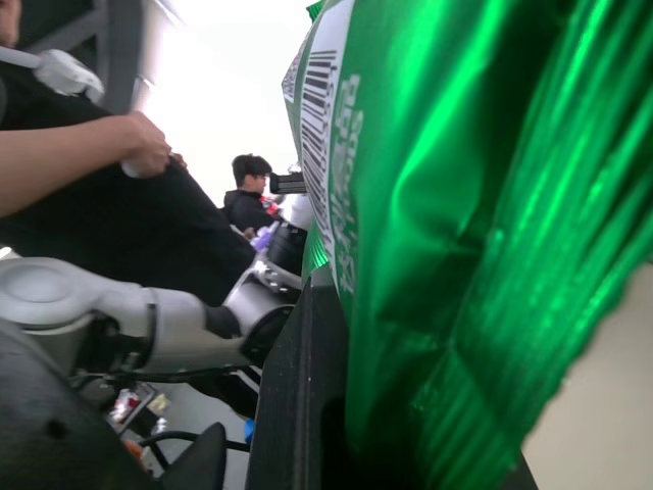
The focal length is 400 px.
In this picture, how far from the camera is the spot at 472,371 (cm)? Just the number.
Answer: 5.6
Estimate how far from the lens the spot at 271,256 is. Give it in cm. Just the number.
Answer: 36.7
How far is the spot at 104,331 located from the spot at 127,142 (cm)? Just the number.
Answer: 46.9
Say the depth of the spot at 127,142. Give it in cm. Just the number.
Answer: 65.6
